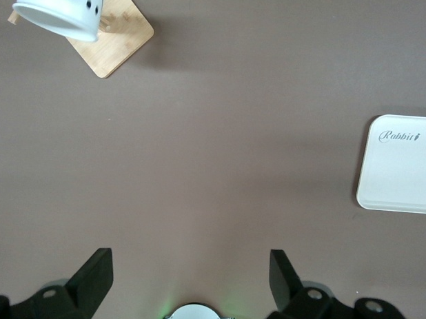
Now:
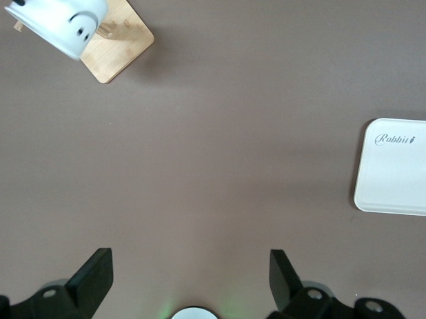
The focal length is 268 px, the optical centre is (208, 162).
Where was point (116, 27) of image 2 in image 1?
[114, 19]
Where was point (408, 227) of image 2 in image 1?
[411, 224]
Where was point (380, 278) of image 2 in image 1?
[381, 275]
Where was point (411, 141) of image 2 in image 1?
[415, 138]
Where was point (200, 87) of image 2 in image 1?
[201, 82]
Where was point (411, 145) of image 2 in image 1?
[415, 142]
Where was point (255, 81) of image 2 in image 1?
[257, 76]
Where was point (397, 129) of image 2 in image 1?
[402, 125]
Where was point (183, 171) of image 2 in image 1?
[184, 168]
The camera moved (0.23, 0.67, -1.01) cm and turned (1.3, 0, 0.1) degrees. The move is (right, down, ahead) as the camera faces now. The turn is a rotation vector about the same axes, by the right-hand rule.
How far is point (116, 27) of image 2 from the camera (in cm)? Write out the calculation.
In image 1: (114, 19)
Lens distortion: small
Without the rotation = (114, 19) rotated by (-1.3, 0, -0.1) degrees = (115, 27)
Disparity in x = 115 - 116 = -1 px, too small to triangulate
Depth by eye ~ 57.6 cm
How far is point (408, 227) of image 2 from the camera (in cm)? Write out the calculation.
In image 1: (411, 224)
Lens distortion: small
Without the rotation = (411, 224) rotated by (-1.3, 0, -0.1) degrees = (412, 230)
Disparity in x = 412 - 408 = 4 px, too small to triangulate
Depth by eye ~ 64.6 cm
